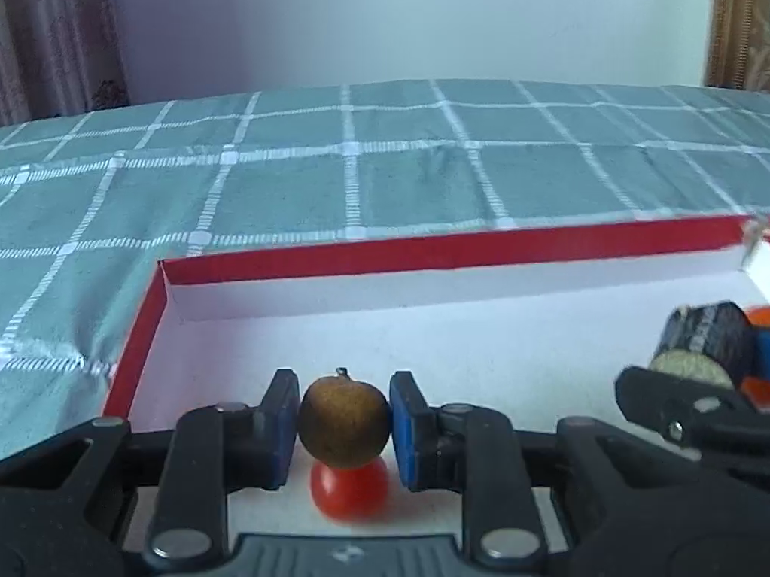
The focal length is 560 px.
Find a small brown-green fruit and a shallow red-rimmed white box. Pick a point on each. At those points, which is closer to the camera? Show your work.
Small brown-green fruit: at (344, 423), depth ≈ 13.3 cm
Shallow red-rimmed white box: at (523, 322), depth ≈ 24.9 cm
Comparison: 13.3 < 24.9
Answer: small brown-green fruit
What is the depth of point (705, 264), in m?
0.263
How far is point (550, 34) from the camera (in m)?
0.969
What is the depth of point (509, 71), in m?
1.030
